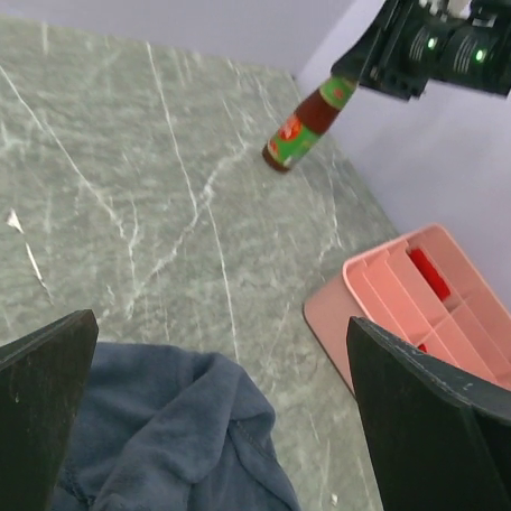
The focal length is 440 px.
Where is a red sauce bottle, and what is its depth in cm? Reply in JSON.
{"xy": [315, 114], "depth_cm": 58.3}
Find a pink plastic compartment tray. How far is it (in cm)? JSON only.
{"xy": [415, 285], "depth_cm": 58.1}
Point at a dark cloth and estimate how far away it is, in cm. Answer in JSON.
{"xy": [170, 458], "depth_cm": 30.3}
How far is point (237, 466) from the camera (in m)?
0.362
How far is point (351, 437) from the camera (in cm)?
45.9
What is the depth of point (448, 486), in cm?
7.7
